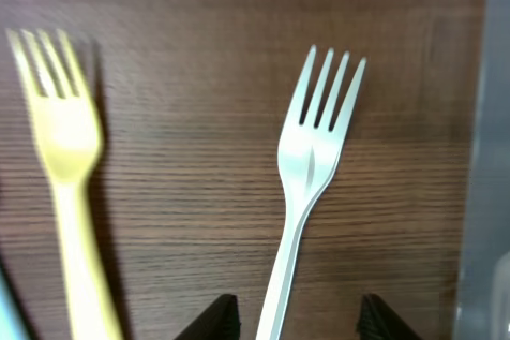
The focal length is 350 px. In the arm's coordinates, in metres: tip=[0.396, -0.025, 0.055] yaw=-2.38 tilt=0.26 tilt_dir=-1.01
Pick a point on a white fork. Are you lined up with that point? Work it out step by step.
White fork: at (308, 197)
Spot straight below the gripper: (293, 233)
Offset right in the picture: about 0.006 m
Offset up in the picture: about 0.016 m
Picture right, in the arm's axes = (cos(yaw), sin(yaw)) = (cos(-2.38), sin(-2.38)) = (-0.724, -0.690)
Picture up, in the arm's axes = (-sin(yaw), cos(yaw)) = (0.690, -0.724)
Move = offset right * picture right + offset up * picture up = 0.006 * (-0.724, -0.690) + 0.016 * (0.690, -0.724) = (0.007, -0.016) m
New position = tip + move = (0.396, -0.025) + (0.007, -0.016) = (0.403, -0.041) m
Distance to move = sqrt(0.007^2 + (-0.016)^2) = 0.017 m
Lined up (within 0.02 m)? 0.017 < 0.02, so yes
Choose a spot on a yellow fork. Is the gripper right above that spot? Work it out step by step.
Yellow fork: at (66, 208)
Spot straight below the gripper: (293, 233)
Offset right in the picture: about -0.095 m
Offset up in the picture: about 0.013 m
Picture right, in the arm's axes = (cos(yaw), sin(yaw)) = (cos(-2.38), sin(-2.38)) = (-0.724, -0.690)
Picture up, in the arm's axes = (-sin(yaw), cos(yaw)) = (0.690, -0.724)
Move = offset right * picture right + offset up * picture up = -0.095 * (-0.724, -0.690) + 0.013 * (0.690, -0.724) = (0.078, 0.056) m
New position = tip + move = (0.396, -0.025) + (0.078, 0.056) = (0.474, 0.031) m
Distance to move = sqrt(0.078^2 + 0.056^2) = 0.096 m
Lined up (within 0.02 m)? 0.096 >= 0.02, so no
